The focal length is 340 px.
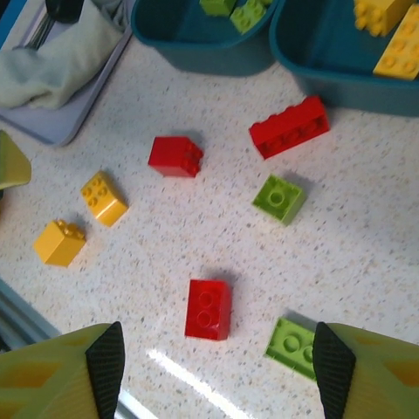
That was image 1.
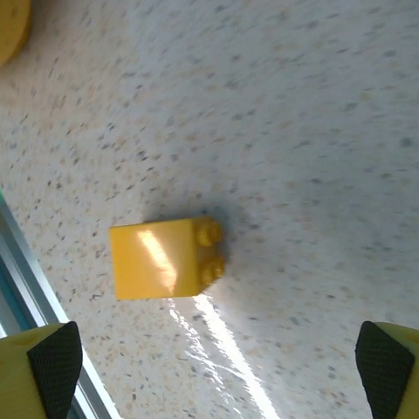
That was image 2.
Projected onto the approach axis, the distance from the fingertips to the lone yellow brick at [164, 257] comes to 0.05m.
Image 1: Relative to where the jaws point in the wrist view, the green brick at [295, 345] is 0.13m down.
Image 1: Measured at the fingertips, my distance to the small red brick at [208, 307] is 0.19m.
